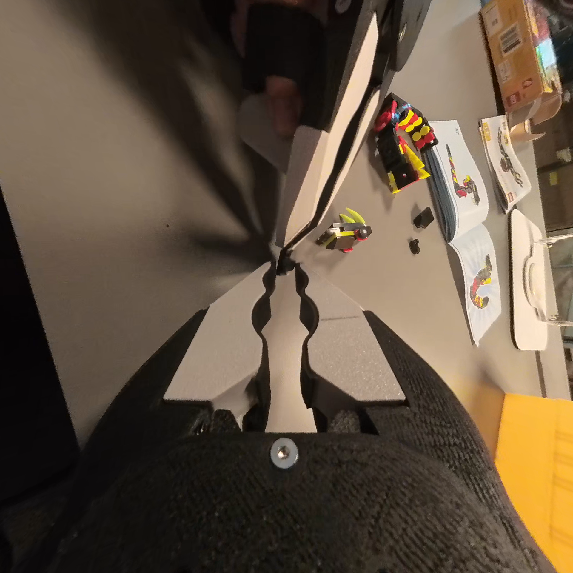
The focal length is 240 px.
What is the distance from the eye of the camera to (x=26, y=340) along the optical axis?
0.315ft

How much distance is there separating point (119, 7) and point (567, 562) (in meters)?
0.52

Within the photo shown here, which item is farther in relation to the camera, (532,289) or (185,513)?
(532,289)

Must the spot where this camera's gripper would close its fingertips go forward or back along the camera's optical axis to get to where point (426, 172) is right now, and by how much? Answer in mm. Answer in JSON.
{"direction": "forward", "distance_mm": 50}

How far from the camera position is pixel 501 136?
37.8cm

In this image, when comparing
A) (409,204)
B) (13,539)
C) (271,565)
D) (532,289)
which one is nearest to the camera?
(271,565)

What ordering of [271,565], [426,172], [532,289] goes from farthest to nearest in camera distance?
1. [532,289]
2. [426,172]
3. [271,565]

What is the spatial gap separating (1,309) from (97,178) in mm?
65

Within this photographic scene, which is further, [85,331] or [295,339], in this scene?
[295,339]

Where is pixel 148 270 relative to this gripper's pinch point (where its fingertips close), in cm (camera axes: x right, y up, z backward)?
(-6.8, -0.6, 3.4)

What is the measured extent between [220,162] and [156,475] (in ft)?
0.48

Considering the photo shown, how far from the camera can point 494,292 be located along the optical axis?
327 millimetres

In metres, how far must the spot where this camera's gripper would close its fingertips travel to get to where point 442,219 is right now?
0.22

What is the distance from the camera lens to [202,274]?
133mm

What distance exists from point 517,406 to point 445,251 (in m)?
0.23

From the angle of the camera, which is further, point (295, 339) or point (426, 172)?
point (426, 172)

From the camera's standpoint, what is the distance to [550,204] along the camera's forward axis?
1984mm

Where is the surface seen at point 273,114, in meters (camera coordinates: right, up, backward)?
(-0.006, 0.082, -0.115)

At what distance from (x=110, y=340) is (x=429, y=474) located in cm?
12.6

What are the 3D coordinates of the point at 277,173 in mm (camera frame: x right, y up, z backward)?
(-6, 77, -162)

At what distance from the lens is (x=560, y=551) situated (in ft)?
0.73

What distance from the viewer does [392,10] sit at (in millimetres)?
98

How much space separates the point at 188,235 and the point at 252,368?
8.9 centimetres

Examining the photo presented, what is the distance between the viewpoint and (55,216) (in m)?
0.10

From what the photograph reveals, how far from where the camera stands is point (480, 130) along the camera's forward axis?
1.123 feet

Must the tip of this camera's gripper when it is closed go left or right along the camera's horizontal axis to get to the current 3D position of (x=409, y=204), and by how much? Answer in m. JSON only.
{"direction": "right", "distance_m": 0.123}

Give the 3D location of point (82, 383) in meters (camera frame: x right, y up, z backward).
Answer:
(-0.088, -0.042, -0.104)
